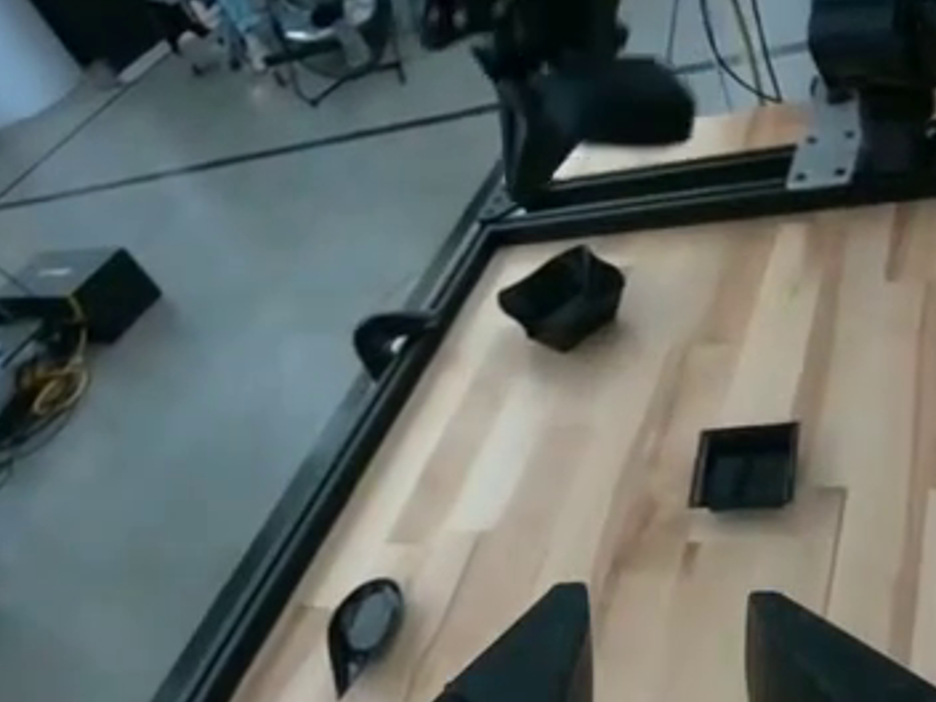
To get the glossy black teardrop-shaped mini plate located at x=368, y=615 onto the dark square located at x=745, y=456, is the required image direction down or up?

Up

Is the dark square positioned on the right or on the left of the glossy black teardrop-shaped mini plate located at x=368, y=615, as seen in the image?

Right

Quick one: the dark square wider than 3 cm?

Yep

